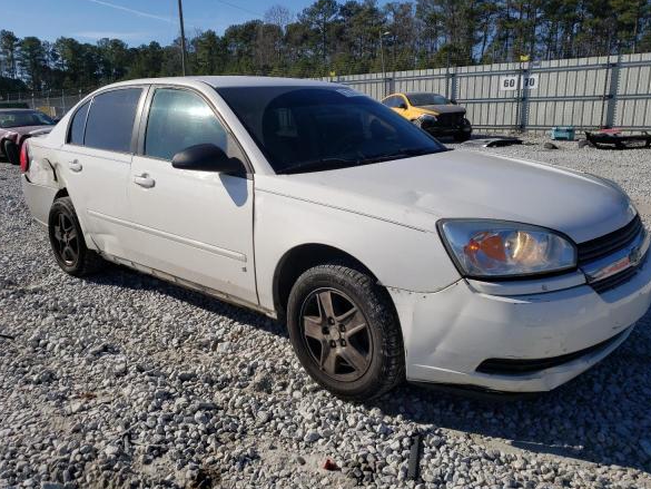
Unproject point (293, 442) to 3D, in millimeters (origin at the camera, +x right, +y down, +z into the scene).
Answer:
(-150, 920, 2635)

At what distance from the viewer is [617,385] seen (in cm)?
298

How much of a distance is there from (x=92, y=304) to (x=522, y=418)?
10.8ft

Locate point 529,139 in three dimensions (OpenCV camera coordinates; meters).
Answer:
(6.75, -3.47, 18.87)

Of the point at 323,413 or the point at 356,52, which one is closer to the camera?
the point at 323,413

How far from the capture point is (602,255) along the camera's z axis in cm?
256

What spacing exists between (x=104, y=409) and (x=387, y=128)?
2461 millimetres

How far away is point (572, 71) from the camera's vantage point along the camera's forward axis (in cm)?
2015

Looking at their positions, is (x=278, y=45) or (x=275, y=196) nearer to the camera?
(x=275, y=196)

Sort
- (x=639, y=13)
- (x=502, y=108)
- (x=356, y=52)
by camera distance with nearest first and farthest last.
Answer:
(x=502, y=108) → (x=639, y=13) → (x=356, y=52)

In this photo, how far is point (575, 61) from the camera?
20.0m

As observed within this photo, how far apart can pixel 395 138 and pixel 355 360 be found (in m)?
1.65

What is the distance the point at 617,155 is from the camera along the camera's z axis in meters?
13.6

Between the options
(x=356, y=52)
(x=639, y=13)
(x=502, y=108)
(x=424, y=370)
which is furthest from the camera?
(x=356, y=52)

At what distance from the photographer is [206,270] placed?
3524 mm

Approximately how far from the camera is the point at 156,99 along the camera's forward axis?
13.1 ft

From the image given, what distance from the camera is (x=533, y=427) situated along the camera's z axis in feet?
8.84

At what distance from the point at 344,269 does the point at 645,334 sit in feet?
6.94

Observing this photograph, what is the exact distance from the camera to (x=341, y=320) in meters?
2.81

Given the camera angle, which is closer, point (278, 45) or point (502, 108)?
point (502, 108)

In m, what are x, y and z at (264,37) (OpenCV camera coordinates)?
(-6.79, -22.97, 63.35)

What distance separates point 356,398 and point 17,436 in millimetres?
1643

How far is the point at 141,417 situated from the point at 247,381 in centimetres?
61
